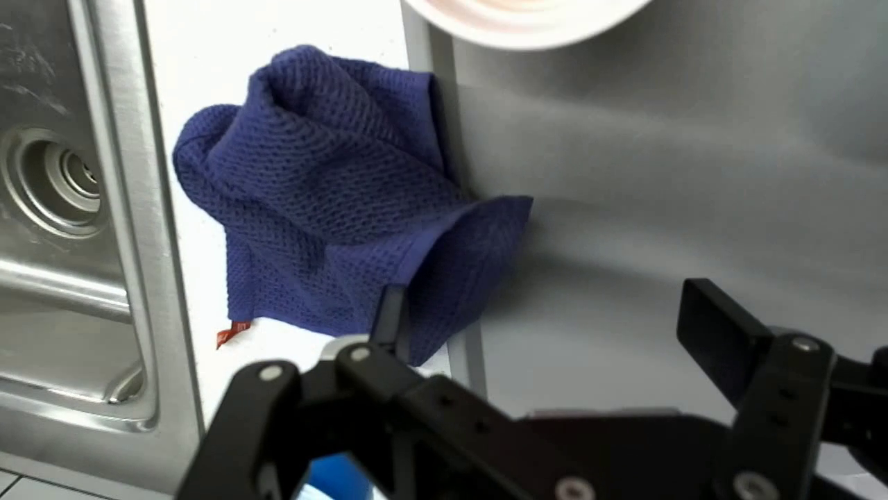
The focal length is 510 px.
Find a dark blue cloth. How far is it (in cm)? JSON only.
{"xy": [313, 169], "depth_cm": 22.0}
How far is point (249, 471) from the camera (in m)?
0.080
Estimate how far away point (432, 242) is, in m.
0.209
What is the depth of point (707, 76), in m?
0.240
